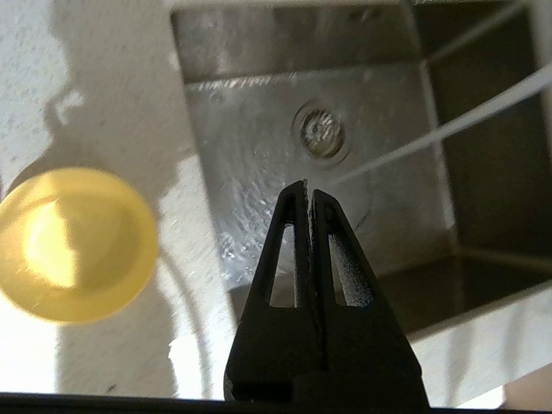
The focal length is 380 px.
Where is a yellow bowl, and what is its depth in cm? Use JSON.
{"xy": [72, 240], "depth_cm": 32.7}
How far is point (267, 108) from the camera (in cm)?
63.7
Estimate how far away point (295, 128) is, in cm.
65.3
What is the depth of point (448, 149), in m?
0.71
